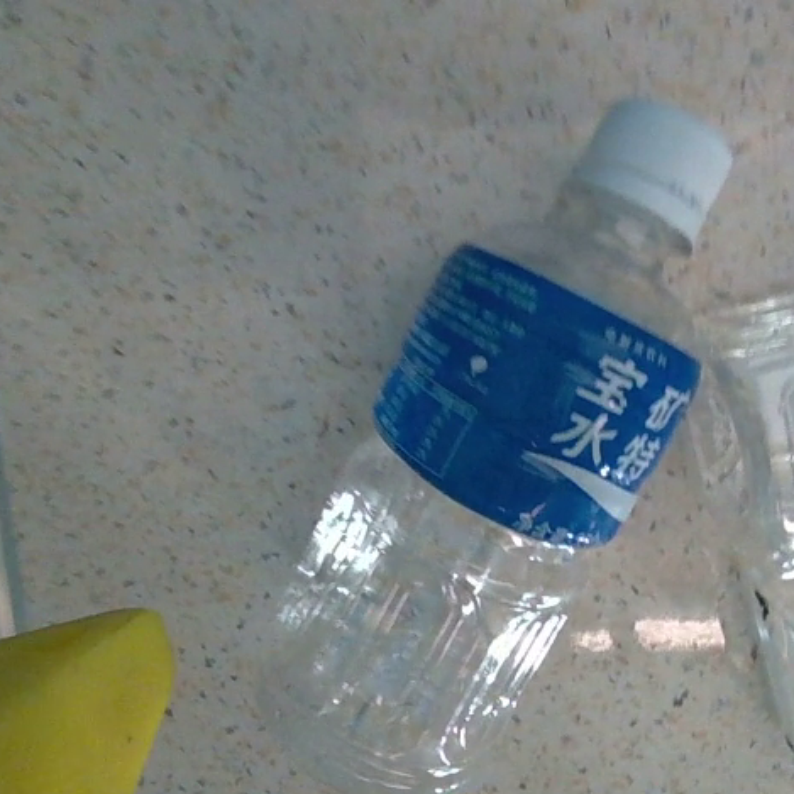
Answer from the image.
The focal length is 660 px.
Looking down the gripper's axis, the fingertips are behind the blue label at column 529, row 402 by 4 centimeters.
